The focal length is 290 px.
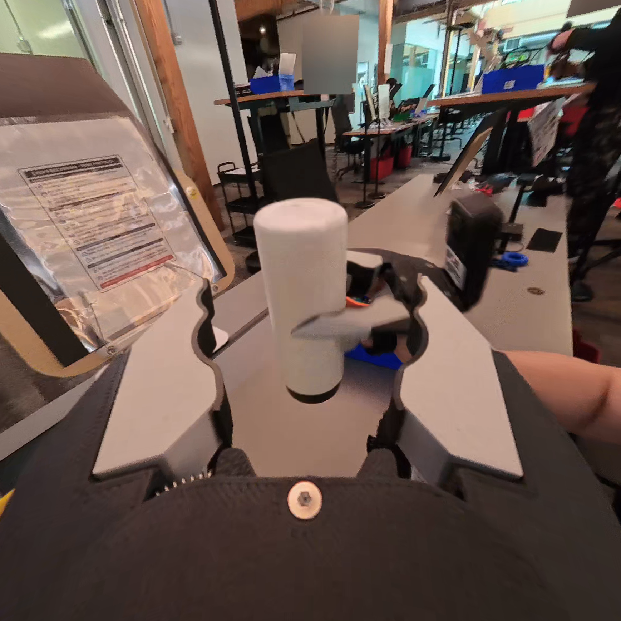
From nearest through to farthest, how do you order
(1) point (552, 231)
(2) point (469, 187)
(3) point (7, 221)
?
(3) point (7, 221)
(1) point (552, 231)
(2) point (469, 187)

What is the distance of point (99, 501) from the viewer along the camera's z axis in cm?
5.6

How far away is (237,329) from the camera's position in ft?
2.157

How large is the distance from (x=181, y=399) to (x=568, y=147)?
15.815 feet

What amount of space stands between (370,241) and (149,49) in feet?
9.057

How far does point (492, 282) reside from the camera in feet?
2.390

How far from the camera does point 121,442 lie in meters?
0.065

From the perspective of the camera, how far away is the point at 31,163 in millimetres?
372

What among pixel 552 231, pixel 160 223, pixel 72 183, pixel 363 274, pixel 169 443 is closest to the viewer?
pixel 169 443

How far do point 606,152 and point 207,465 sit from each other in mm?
2404

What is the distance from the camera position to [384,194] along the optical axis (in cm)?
389.2

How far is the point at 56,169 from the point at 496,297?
845mm

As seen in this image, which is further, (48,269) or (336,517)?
(48,269)

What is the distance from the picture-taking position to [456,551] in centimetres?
4.5

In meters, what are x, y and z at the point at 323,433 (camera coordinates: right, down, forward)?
(0.021, 0.183, 0.438)

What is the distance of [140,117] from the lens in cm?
389.0

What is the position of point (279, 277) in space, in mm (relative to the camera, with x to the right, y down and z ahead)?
(-23, -26, 218)

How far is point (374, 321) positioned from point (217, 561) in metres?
0.206

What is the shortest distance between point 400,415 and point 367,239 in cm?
107.2

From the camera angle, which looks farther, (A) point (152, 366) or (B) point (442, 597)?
(A) point (152, 366)

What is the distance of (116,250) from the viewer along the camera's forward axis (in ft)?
1.436

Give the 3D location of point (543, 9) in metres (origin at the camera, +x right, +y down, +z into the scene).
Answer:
(3.608, -4.651, 4.211)

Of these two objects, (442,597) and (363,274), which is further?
(363,274)
